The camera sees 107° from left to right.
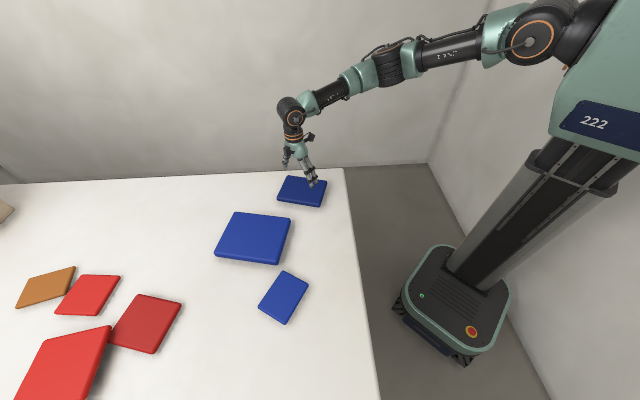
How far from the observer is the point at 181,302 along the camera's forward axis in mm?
704

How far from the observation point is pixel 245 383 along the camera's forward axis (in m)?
0.574

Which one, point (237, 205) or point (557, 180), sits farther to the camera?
point (237, 205)

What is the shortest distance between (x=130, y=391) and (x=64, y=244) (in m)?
0.613

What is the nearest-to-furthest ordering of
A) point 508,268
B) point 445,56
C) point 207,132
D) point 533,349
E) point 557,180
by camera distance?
point 445,56, point 557,180, point 508,268, point 533,349, point 207,132

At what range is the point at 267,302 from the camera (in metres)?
0.683

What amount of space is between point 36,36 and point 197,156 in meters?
1.051

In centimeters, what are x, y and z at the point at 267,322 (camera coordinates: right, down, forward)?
(-14.5, 33.9, 66.1)

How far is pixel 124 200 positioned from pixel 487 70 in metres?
1.977

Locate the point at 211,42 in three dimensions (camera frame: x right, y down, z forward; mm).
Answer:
(-647, -939, 1427)

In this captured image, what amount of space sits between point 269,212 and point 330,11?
1.208m

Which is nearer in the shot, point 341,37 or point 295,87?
point 341,37

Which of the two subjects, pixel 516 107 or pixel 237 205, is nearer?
pixel 237 205

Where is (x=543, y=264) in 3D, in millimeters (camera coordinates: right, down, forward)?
(1031, 298, 1104)

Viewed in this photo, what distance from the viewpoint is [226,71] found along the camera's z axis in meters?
1.550

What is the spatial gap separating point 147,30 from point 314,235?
155.4cm

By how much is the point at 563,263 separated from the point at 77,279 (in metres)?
1.819

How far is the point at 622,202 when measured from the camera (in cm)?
80.5

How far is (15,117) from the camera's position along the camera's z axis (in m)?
1.721

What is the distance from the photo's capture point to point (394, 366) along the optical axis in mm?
1198

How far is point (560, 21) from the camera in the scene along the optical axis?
41.5 centimetres

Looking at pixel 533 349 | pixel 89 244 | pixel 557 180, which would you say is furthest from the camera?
pixel 533 349

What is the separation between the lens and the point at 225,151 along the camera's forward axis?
201.8 cm
